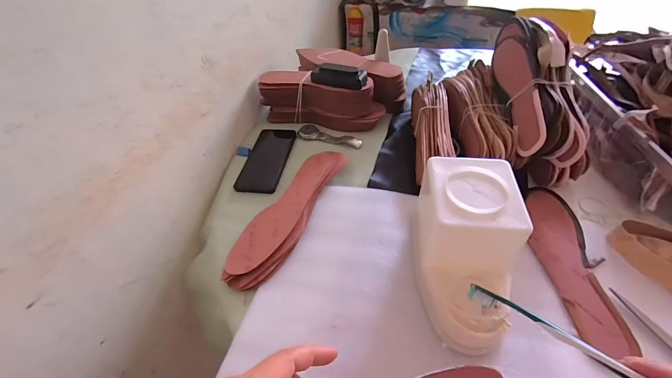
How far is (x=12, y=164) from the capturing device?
29.7 centimetres

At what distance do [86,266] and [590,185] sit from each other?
2.376 ft

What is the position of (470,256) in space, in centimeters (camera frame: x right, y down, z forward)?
(14.6, 7.3, 34.1)

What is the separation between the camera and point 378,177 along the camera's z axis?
1.781 feet

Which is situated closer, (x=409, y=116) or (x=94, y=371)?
(x=94, y=371)

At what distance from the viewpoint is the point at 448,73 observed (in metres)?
0.786

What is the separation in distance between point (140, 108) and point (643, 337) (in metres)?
0.651

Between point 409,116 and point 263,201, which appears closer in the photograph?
point 263,201

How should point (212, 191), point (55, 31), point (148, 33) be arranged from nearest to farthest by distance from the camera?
point (55, 31) < point (148, 33) < point (212, 191)

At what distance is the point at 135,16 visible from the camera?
15.22 inches

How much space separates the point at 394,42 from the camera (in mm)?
1091

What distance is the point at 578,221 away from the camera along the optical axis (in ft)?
1.496

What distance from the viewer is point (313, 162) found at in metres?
0.543

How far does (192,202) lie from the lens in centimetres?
54.7

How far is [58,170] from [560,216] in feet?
2.068

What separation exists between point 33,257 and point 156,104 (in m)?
0.231

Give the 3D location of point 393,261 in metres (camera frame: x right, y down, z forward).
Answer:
(0.077, 0.096, 0.421)

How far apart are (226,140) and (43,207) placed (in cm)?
32.0

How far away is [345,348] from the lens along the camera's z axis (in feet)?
1.160

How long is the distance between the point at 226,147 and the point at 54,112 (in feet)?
0.994

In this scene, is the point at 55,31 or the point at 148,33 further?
the point at 148,33

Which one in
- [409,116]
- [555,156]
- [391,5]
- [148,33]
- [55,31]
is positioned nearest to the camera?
[55,31]

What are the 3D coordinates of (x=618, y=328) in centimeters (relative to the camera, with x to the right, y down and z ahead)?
(31.0, 15.3, 34.6)
